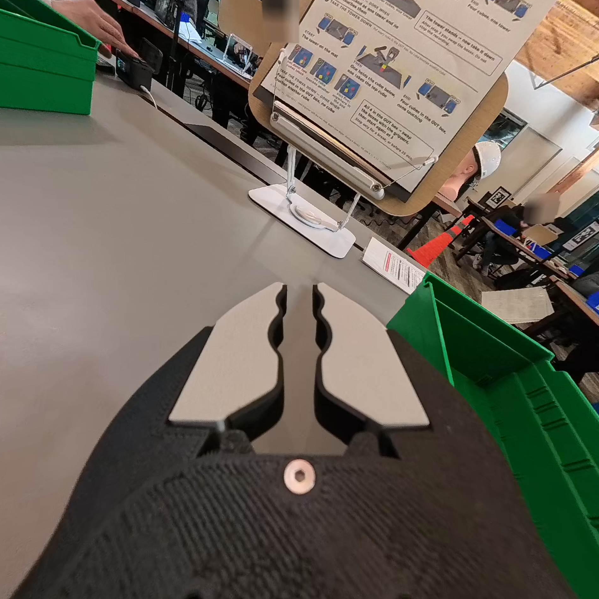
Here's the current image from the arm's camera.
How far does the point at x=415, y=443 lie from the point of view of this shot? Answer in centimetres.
6.0
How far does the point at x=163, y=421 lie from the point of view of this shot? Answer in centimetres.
6.4
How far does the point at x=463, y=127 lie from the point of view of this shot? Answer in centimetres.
36.2
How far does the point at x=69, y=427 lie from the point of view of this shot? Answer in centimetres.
15.4
